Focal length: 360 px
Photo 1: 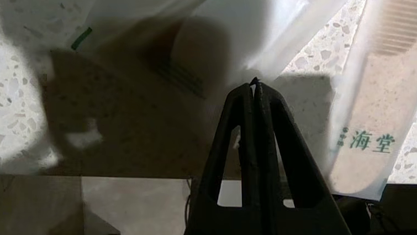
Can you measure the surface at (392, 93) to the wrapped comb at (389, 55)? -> approximately 0.7 in
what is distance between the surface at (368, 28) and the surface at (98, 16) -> approximately 3.9 in
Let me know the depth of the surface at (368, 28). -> approximately 5.3 in
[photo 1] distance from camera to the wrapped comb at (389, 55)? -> approximately 5.4 in
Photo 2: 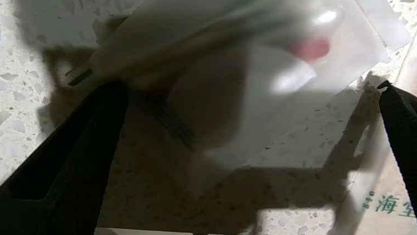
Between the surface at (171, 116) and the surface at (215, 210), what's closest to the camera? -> the surface at (171, 116)
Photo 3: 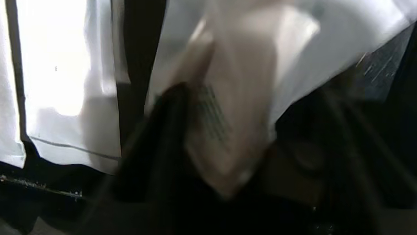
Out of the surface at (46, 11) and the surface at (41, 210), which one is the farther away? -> the surface at (41, 210)
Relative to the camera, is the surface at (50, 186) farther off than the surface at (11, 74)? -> yes
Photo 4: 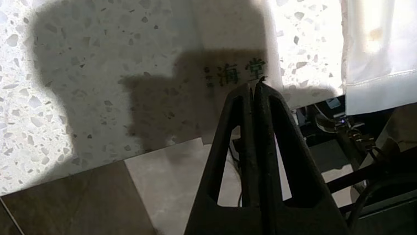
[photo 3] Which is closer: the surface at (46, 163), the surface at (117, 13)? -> the surface at (117, 13)
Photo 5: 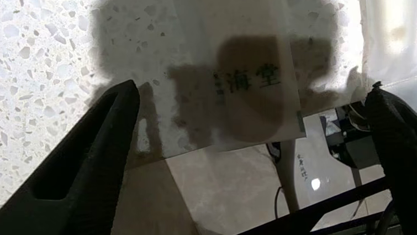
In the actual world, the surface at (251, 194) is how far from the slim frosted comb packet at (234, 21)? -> approximately 46.6 in
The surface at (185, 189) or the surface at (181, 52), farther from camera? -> the surface at (185, 189)
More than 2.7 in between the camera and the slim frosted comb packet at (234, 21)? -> yes
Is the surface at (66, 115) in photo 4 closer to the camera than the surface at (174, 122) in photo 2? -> no
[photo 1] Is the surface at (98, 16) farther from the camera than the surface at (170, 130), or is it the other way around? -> the surface at (170, 130)
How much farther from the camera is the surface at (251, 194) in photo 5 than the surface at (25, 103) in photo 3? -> 44.5 in
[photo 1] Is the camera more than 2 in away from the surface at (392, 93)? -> yes
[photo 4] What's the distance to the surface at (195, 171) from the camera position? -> approximately 47.6 in
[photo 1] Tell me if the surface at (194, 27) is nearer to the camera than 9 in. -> yes
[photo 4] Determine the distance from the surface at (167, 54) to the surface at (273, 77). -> approximately 1.7 in
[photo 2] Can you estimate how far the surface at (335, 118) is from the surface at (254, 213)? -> approximately 2.1 in
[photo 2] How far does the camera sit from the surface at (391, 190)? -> approximately 5.8 in
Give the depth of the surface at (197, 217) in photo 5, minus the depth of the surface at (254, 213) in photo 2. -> 45.7 in
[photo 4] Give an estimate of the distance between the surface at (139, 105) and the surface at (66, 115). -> approximately 1.2 in
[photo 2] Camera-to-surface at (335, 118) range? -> approximately 5.3 in
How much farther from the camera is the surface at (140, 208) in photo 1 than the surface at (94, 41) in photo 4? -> 44.0 in
